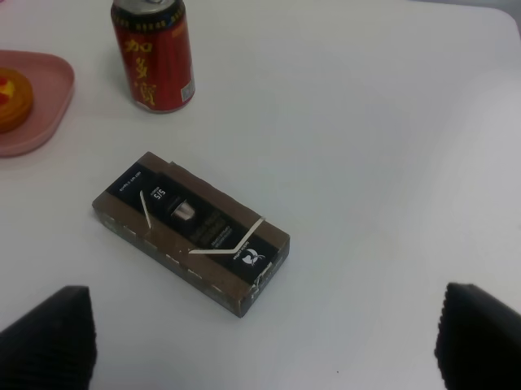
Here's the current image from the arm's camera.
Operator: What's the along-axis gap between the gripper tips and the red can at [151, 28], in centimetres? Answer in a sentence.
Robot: Along the tool axis, the red can at [151, 28] sits beyond the tool tip by 34.5 centimetres.
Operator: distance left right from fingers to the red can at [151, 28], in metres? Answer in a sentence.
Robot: With respect to the gripper tips, the lateral displacement of the red can at [151, 28] is 0.086 metres to the left.
